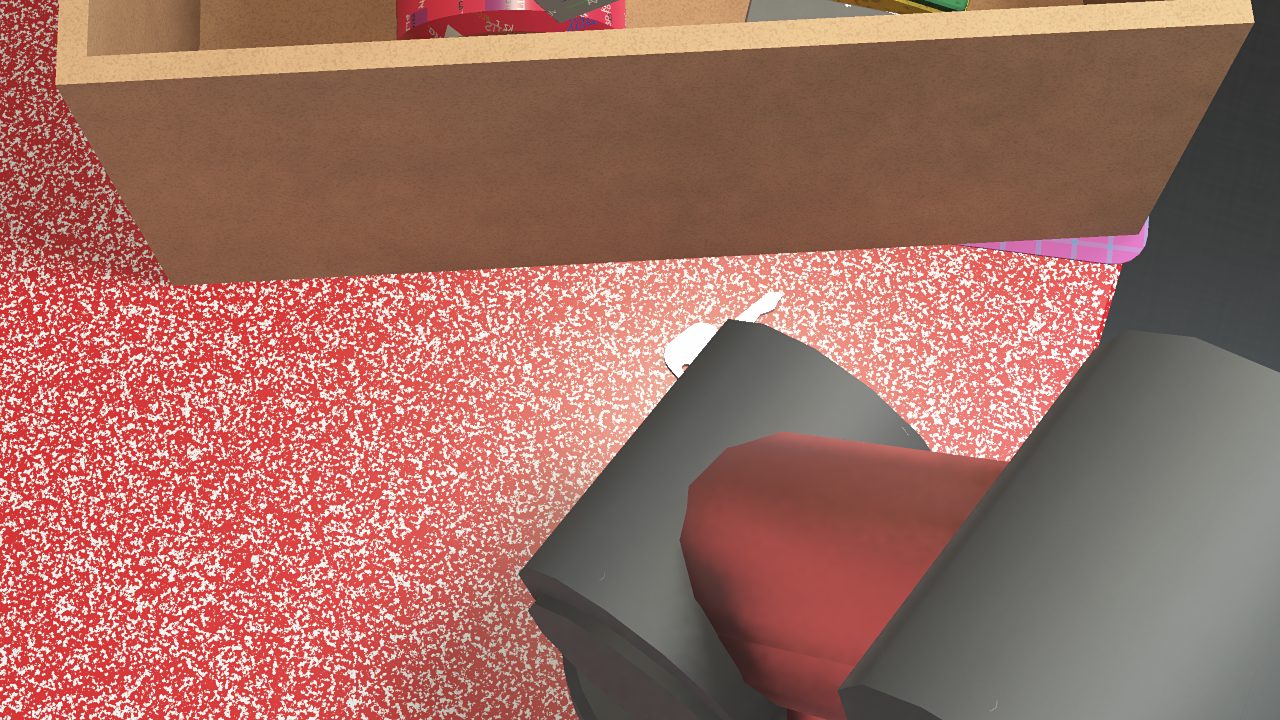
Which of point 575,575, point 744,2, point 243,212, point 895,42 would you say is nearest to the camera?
point 575,575

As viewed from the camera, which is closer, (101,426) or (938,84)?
(938,84)

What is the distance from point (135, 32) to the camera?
28.99 inches

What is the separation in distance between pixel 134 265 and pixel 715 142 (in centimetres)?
24.9

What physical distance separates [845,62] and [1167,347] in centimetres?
24.8

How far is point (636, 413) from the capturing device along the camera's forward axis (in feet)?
2.634

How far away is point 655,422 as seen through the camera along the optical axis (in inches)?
25.05

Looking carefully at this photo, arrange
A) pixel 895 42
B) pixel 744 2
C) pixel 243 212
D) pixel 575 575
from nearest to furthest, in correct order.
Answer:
pixel 575 575 → pixel 895 42 → pixel 243 212 → pixel 744 2

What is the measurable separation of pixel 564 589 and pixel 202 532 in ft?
0.739

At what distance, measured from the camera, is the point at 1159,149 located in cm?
75.1

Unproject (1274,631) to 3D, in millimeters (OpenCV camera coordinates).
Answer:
(127, 54, 419)

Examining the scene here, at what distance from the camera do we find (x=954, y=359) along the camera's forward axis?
80.9 cm

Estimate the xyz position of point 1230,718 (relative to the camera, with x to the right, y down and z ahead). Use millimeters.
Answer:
(117, 71, 415)

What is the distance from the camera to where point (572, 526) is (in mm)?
625

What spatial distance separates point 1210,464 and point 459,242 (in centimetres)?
41.7

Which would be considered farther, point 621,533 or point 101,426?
point 101,426

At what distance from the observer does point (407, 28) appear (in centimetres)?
77.2

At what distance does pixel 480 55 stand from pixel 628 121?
0.066m

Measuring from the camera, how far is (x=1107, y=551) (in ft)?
1.395

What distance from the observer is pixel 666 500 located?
2.002 feet

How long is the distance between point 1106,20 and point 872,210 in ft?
0.480

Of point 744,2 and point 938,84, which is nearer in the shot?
point 938,84

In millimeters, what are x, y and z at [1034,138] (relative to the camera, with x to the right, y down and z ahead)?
(139, -78, 737)
